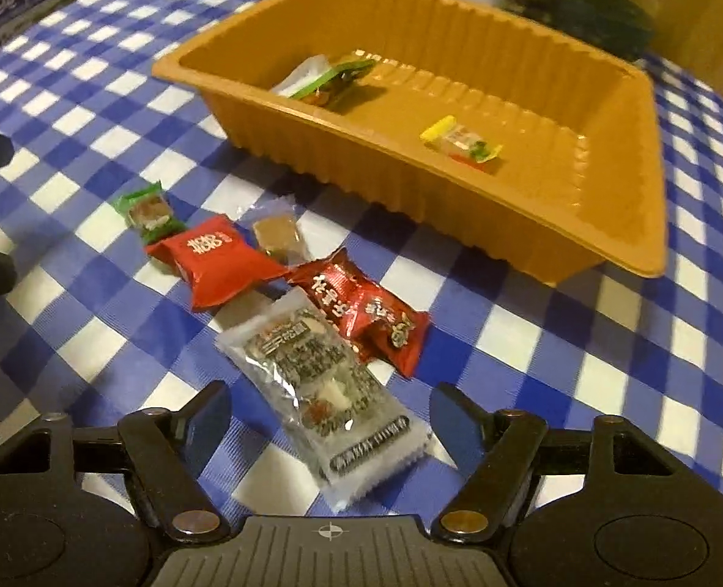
The point at (20, 350) is at a depth of 18.0 cm.
The depth of the orange plastic tray at (630, 237) is 17.9 cm.
The brown candy at (276, 235) lies at roughly 21.7 cm from the camera.
Measured from the camera, the white-green packet at (324, 78) sits behind the green candy at (148, 214) by 5.1 cm.
Between the yellow candy at (463, 141) and the point at (490, 271), the one that comes first in depth is the point at (490, 271).
From the orange plastic tray at (630, 237) to the dark red packet at (362, 313) it is 12.6 cm.
Ranking the point at (638, 234) and the point at (152, 490) by depth, the farther comes out as the point at (638, 234).
